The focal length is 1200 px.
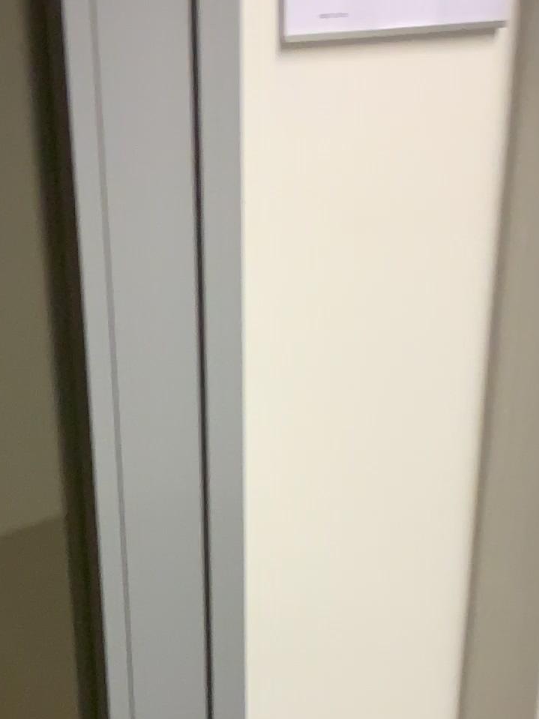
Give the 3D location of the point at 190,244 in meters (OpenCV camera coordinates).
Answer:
(-0.06, -0.08, 0.86)

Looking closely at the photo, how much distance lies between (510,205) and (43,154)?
402mm

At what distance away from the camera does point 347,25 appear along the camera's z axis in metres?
0.87

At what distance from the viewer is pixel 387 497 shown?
106cm

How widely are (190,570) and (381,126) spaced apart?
0.38 metres

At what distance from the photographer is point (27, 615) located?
54.8 inches

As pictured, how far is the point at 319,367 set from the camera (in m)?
0.97

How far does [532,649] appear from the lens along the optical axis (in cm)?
112

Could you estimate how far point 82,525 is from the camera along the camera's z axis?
35.6 inches

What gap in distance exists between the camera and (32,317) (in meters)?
1.18

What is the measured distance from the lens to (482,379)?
1071 mm

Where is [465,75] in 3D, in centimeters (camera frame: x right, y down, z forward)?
(15, -22, 97)

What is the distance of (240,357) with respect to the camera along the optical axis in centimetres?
91

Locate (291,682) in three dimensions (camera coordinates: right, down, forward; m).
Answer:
(0.02, 0.29, 1.05)
